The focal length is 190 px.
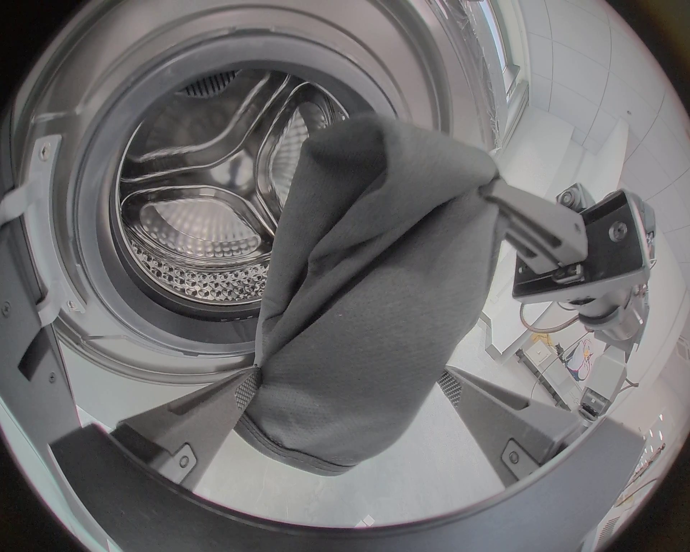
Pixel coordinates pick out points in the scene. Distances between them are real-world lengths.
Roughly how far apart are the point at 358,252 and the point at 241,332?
23.0 centimetres

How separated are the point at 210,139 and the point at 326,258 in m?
0.368

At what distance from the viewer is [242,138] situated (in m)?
0.272

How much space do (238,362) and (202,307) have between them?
95 millimetres

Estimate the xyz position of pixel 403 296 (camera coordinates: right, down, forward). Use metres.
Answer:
(0.023, 0.008, 0.072)

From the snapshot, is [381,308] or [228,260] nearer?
[381,308]

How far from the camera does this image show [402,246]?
0.247 ft

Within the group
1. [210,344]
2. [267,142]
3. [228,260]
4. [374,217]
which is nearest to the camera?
[374,217]

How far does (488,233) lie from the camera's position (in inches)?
2.71

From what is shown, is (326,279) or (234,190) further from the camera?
(234,190)

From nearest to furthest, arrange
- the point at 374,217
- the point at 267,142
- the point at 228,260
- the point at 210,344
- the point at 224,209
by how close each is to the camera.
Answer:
the point at 374,217 < the point at 210,344 < the point at 267,142 < the point at 224,209 < the point at 228,260

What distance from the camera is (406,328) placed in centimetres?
7.1

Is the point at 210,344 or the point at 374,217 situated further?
the point at 210,344

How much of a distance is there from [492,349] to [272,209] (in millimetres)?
2025

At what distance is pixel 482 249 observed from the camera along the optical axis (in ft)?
0.227

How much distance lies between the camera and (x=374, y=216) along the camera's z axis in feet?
0.211

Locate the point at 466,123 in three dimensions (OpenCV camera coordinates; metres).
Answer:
(0.156, -0.194, 0.168)

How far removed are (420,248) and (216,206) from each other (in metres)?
0.426

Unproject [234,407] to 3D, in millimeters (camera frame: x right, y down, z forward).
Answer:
(-49, 59, 65)

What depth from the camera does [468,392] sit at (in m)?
0.066

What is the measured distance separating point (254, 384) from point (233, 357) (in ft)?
0.587

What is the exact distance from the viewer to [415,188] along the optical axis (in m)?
0.057

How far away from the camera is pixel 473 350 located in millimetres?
1381
